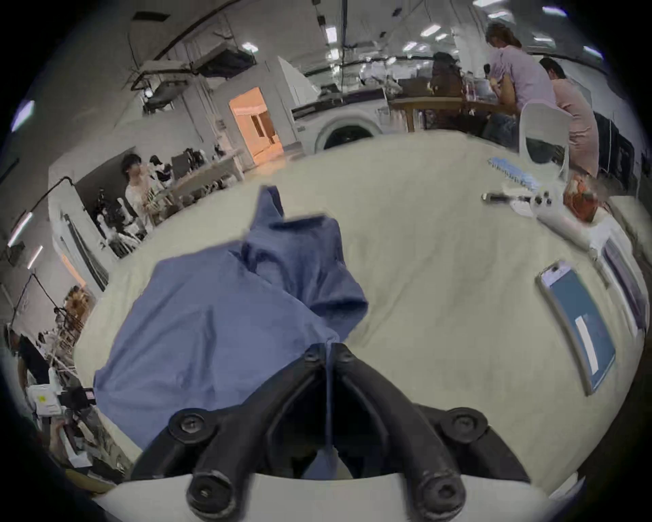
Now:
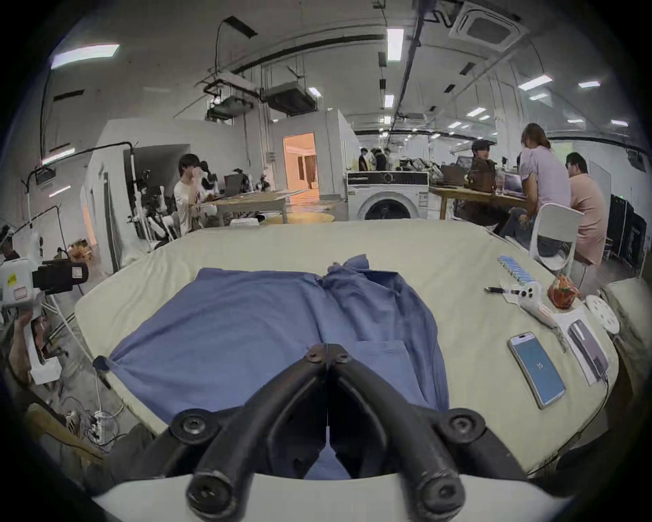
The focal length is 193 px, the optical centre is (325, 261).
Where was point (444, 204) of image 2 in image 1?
[409, 117]
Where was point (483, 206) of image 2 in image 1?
[454, 115]
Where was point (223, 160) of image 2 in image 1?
[173, 146]
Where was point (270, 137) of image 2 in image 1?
[214, 105]
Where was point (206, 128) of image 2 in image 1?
[146, 123]
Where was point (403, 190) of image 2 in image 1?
[358, 111]
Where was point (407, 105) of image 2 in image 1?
[353, 35]
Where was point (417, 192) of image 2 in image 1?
[375, 110]
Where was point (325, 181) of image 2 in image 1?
[284, 131]
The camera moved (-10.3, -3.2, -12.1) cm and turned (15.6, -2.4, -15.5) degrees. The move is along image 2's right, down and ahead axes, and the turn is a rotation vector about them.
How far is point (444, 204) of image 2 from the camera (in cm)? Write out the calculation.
Match in image 1: (409, 117)
Lens distortion: too large to triangulate
Estimated depth ≈ 119.8 cm
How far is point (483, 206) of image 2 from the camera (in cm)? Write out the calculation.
Match in image 1: (454, 115)
Lens distortion: too large to triangulate
Estimated depth ≈ 147.7 cm
